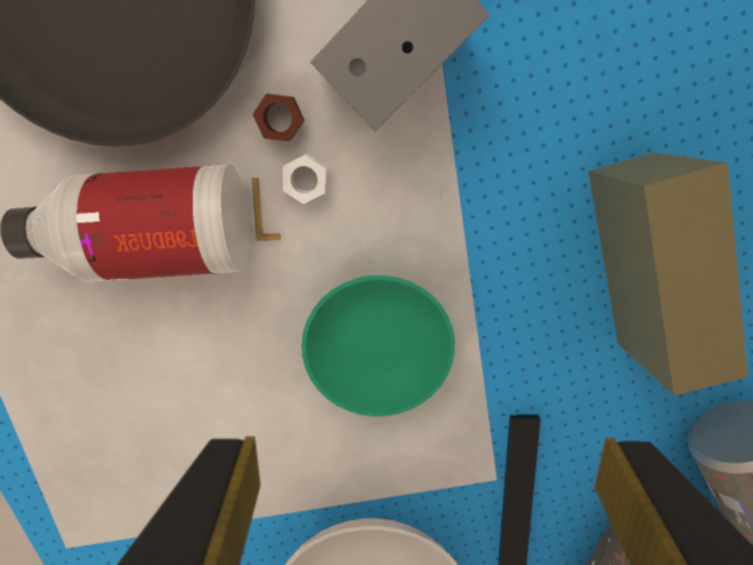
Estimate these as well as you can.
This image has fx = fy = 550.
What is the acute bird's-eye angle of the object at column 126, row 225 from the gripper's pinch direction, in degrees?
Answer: 4 deg
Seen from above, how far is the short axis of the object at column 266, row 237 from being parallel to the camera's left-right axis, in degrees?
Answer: 2 deg
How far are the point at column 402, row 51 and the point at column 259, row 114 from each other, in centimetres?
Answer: 9.1 centimeters
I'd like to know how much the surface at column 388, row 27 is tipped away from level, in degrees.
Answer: 0 deg
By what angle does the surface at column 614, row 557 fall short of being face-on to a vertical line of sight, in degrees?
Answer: 75 deg
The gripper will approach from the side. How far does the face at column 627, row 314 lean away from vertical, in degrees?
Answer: 0 deg
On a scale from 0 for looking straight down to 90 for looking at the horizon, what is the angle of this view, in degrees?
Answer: 17 deg
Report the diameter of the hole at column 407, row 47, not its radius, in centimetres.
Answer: 0.6 centimeters
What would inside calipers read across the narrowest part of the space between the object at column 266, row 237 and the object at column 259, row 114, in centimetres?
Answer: 2.5 centimeters
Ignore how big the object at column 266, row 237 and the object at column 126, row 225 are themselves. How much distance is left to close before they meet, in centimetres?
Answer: 0.4 centimeters
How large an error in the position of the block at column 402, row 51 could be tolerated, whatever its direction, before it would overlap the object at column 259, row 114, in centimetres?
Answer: 2.2 centimeters
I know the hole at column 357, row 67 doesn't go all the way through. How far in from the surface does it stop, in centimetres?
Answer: 0.3 centimeters
